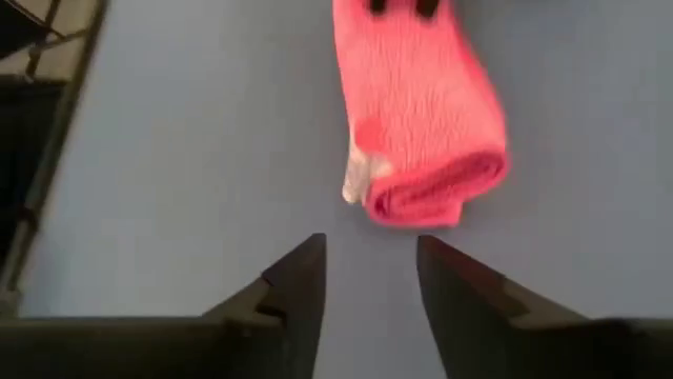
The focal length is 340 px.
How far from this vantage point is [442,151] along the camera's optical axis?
0.141 meters

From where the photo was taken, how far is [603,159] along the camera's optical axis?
15.1 cm

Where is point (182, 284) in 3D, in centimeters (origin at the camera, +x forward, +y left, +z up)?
(18.2, 8.4, -5.0)

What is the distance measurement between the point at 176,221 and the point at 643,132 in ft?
0.782

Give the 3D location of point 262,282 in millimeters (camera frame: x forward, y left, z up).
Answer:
(71, 16, -19)

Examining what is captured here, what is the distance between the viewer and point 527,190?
0.506 feet

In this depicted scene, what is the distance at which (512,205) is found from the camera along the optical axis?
15.4cm

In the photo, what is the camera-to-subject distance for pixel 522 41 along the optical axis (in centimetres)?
17.9

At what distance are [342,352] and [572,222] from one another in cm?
11.5

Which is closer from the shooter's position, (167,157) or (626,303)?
(626,303)

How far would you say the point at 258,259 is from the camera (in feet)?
0.578

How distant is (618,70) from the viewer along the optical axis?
0.162 m

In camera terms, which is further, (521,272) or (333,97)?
(333,97)

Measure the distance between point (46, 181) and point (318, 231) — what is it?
202 millimetres

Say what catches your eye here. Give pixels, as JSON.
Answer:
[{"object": "small white tag", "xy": [359, 173]}]

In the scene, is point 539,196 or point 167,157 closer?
point 539,196

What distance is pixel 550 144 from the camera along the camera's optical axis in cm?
15.8
